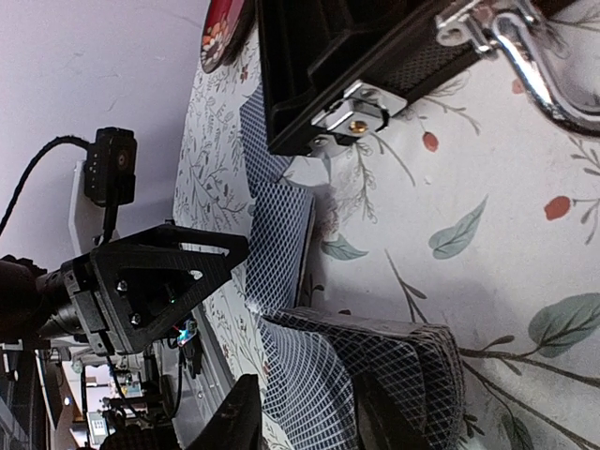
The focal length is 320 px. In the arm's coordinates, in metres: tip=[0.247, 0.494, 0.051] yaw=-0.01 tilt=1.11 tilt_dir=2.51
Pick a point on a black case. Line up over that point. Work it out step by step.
Black case: at (354, 46)
Where the gripper would land: (331, 380)
Gap right in the picture ≈ 0.028 m
Gap up in the picture ≈ 0.100 m
Picture right, in the arm's axes = (cos(yaw), sin(yaw)) = (cos(-0.01), sin(-0.01)) = (1.000, -0.010)
Picture up, in the arm's axes = (-sin(yaw), cos(yaw)) = (0.010, 1.000)
Move = gap right · picture right + gap up · picture up = 0.028 · (1.000, -0.010) + 0.100 · (0.010, 1.000) = (0.029, 0.100) m
Target = tip + move = (0.247, 0.494) + (0.029, 0.100) = (0.276, 0.594) m
Distance to move = √(0.029² + 0.100²) = 0.104 m
Lined up before the move (within 0.02 m)? 0.104 ≥ 0.02, so no
